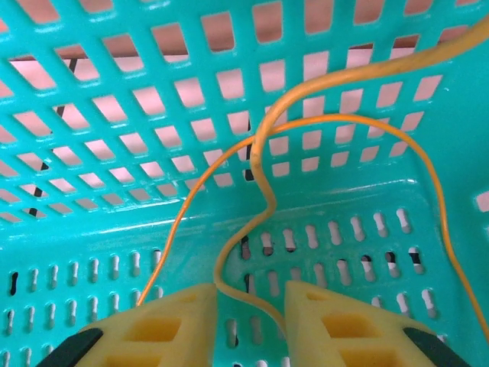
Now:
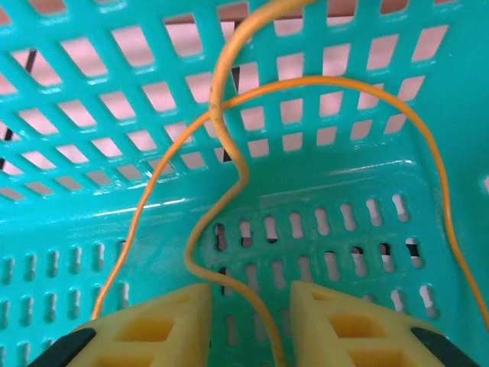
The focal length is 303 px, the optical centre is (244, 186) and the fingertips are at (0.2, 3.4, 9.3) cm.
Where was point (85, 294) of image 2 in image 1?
[124, 298]
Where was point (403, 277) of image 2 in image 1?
[406, 282]
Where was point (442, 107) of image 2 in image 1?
[438, 136]
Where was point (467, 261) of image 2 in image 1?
[462, 268]
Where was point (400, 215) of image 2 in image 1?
[403, 228]
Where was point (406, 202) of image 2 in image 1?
[408, 216]
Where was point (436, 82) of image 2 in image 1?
[433, 117]
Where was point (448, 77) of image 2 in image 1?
[443, 114]
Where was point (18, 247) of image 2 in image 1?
[62, 255]
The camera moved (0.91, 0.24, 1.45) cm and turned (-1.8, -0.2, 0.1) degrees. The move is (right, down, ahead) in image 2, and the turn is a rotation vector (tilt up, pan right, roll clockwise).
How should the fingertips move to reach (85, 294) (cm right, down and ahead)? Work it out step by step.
In image 1: (124, 298)
Lens distortion: small
With the camera's turn undone = (124, 298) rotated by (1.8, 0.2, -0.1) degrees = (127, 287)
Parallax in x = 127 - 85 = 42 px
Pixels from centre = 127 - 244 = -117 px
Depth = (focal length * move right - pixels from centre * move ahead) / parallax = (303 * 0.91 - (-117) * 1.45) / 42 = (275.73 - (-169.65)) / 42 = 445.38 / 42 = 10.6 cm
Right of the camera = (x - centre x) * depth / focal length = (85 - 244) * 10.6 / 303 = -5.6 cm
Down from the camera = (y - centre y) * depth / focal length = (294 - 186) * 10.6 / 303 = 3.8 cm
Offset = (right, down, depth) - fingertips = (-5.6, 3.8, 10.6) - (0.2, 3.4, 9.3) = (-5.8, 0.4, 1.3) cm
Would closing now pinch that exact spot? no
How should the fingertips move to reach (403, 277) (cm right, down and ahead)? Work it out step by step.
In image 1: (406, 282)
Lens distortion: small
With the camera's turn undone = (406, 282) rotated by (1.8, 0.2, -0.1) degrees = (406, 272)
Parallax in y = 272 - 277 = -5 px, too small to triangulate
Estimated depth: about 9.6 cm
Right of the camera = (x - centre x) * depth / focal length = (403 - 244) * 9.6 / 303 = 5.0 cm
Down from the camera = (y - centre y) * depth / focal length = (277 - 186) * 9.6 / 303 = 2.9 cm
Offset = (right, down, depth) - fingertips = (5.0, 2.9, 9.6) - (0.2, 3.4, 9.3) = (4.8, -0.5, 0.3) cm
Would closing now pinch that exact spot? maybe
